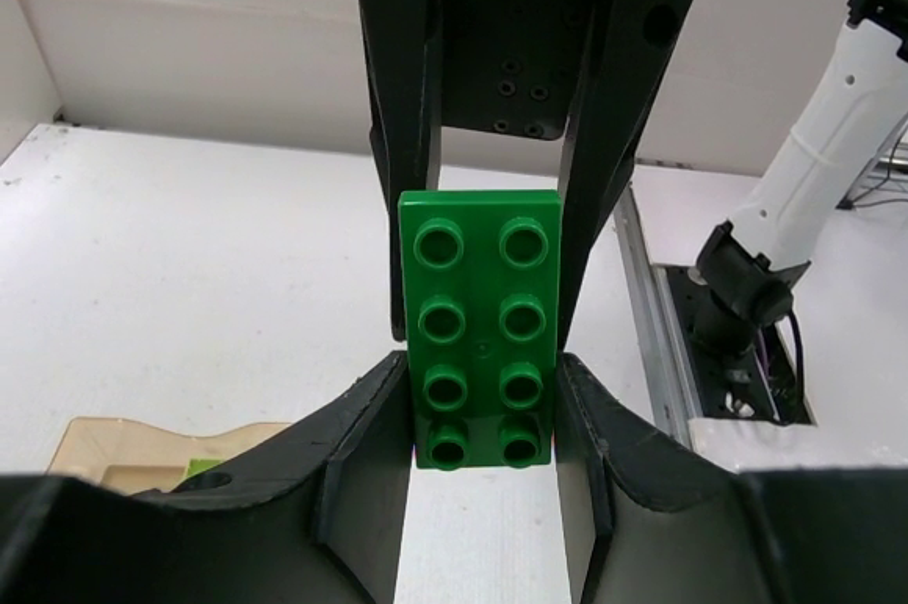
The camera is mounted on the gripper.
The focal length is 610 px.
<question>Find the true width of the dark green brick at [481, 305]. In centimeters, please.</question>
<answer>3 cm</answer>
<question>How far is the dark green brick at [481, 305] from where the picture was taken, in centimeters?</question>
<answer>12 cm</answer>
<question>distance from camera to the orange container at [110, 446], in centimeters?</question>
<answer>45 cm</answer>
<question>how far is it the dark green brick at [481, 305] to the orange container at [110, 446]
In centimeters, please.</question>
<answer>45 cm</answer>
